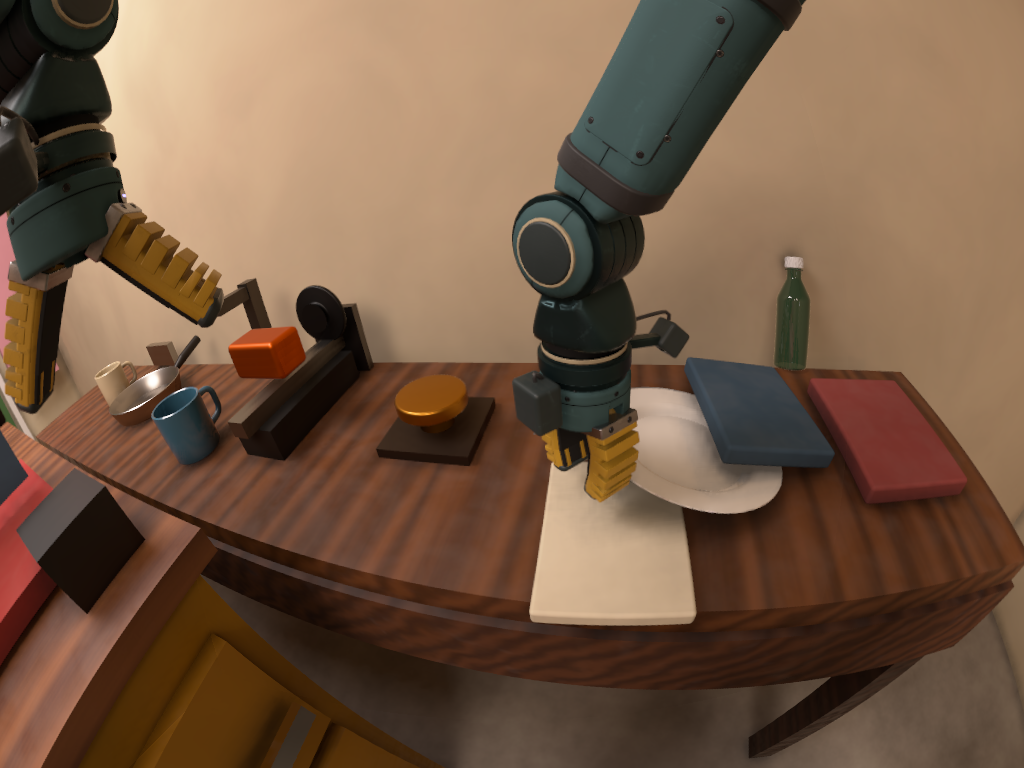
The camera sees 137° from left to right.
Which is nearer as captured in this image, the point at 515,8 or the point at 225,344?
the point at 515,8

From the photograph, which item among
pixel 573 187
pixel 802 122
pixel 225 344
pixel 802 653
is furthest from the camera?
pixel 225 344

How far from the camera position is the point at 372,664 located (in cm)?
101.5

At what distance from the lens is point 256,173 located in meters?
0.652

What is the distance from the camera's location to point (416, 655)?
1.443 ft

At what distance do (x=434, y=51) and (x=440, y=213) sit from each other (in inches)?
10.42

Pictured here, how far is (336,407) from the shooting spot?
0.619 meters

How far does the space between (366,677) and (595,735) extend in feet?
2.129

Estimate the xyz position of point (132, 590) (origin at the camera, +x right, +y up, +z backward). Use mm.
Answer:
(-256, -139, -184)

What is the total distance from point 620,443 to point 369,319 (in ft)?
1.989

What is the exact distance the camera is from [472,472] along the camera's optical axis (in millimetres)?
467

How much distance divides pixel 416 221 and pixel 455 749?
46.77 inches

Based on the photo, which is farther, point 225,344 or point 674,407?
point 225,344

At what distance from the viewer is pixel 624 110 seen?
17.7 centimetres

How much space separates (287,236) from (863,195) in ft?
3.296

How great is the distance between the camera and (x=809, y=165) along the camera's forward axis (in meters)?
0.463

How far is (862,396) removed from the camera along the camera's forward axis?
43.9 cm

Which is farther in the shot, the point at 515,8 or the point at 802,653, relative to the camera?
the point at 515,8

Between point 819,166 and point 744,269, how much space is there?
0.683 feet

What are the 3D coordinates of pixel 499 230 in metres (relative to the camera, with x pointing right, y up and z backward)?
(-0.019, 0.238, -0.635)

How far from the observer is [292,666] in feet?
1.079

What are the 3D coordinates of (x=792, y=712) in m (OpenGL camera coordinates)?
(0.555, -0.650, -0.539)

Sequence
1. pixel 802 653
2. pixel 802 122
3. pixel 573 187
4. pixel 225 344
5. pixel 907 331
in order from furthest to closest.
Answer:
pixel 225 344
pixel 907 331
pixel 802 122
pixel 802 653
pixel 573 187
